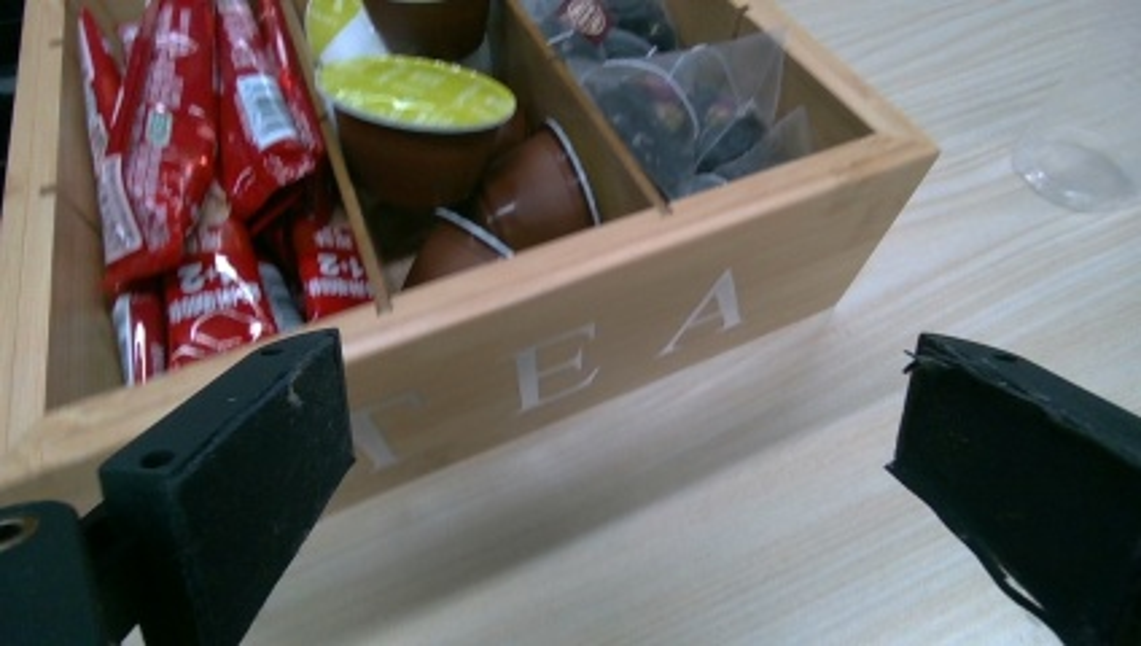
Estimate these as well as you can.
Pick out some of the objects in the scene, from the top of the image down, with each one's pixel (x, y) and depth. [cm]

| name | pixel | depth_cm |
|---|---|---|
| red snack packet | [100, 71] | 18.3 |
| red snack packet | [265, 149] | 15.9 |
| red snack packet | [160, 154] | 15.3 |
| red snack packet | [332, 273] | 16.2 |
| red snack packet | [216, 300] | 14.8 |
| red snack packet | [138, 316] | 14.6 |
| wooden tea box | [456, 367] | 14.0 |

